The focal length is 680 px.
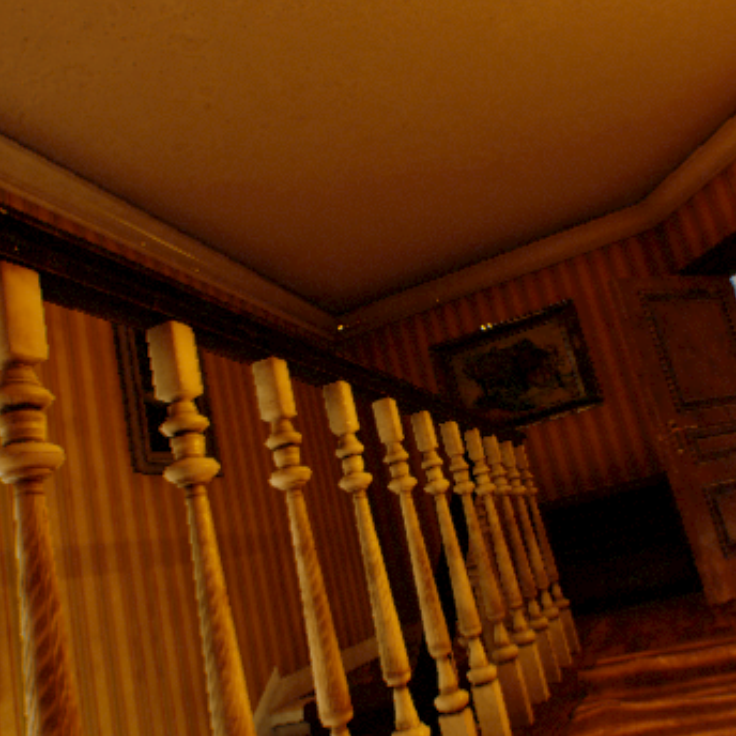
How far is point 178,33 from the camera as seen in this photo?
328 cm

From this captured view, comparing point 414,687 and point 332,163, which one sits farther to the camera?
point 332,163

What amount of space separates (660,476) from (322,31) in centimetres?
381

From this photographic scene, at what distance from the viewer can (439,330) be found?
21.5 ft

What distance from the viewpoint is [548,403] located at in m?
5.97

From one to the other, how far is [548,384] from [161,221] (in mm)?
3425

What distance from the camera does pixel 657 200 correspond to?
18.7 feet

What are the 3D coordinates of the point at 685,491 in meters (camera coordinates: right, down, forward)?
(2.09, 0.81, 4.30)

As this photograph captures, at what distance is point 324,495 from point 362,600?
37.9 inches

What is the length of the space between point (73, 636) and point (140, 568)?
54 centimetres

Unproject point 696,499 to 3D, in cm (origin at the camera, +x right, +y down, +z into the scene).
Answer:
(217, 87, 431)

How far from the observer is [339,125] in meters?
4.11

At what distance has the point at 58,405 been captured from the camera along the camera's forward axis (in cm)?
356

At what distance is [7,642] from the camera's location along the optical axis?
2892mm

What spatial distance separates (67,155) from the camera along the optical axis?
3.93 m

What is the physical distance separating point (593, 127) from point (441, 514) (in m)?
3.35

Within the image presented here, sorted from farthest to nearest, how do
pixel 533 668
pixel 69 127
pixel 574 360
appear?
pixel 574 360
pixel 69 127
pixel 533 668

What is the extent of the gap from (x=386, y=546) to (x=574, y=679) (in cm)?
348

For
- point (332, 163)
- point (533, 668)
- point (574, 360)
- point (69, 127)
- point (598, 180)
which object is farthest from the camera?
point (574, 360)

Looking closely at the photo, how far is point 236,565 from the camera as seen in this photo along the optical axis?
14.4 feet

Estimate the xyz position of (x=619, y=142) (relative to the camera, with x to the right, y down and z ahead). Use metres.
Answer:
(1.83, -1.61, 4.88)

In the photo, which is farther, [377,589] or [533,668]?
[533,668]

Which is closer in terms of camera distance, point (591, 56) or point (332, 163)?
point (591, 56)
